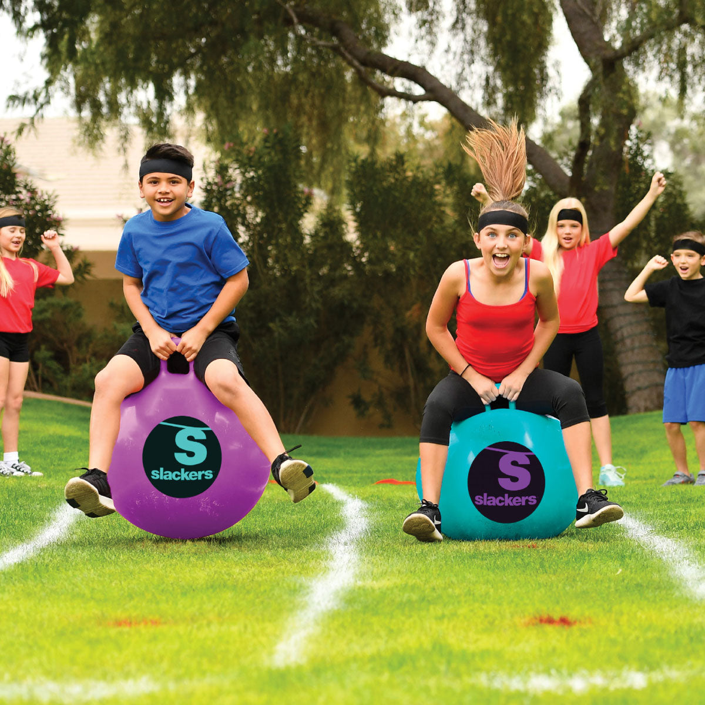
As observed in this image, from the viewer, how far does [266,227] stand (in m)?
29.6

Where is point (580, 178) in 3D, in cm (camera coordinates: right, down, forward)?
(328, -251, 2658)

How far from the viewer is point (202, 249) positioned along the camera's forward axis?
30.7ft

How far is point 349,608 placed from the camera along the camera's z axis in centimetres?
614

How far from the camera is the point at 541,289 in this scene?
31.5 feet

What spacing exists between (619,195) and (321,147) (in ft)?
16.9

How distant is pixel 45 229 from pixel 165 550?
21.5 m

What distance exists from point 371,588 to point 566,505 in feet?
8.21

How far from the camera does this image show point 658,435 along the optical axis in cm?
2366

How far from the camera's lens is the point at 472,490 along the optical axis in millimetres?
8914

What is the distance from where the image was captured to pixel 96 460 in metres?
8.68

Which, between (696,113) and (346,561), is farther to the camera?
(696,113)

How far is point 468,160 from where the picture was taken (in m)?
32.9

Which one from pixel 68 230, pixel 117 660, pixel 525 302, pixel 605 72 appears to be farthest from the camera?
pixel 68 230

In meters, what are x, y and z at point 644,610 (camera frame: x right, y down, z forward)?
(0.96, 0.85, 6.09)

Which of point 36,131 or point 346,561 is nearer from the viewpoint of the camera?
point 346,561

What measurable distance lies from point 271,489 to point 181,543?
5.58m

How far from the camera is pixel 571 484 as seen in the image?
29.9 feet

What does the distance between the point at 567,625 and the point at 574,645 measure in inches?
17.7

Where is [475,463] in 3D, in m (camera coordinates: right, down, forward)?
(0.59, 0.53, 8.91)

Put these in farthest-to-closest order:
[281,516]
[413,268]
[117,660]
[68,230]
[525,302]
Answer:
[68,230], [413,268], [281,516], [525,302], [117,660]

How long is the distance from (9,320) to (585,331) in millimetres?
4742

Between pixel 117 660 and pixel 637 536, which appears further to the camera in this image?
pixel 637 536
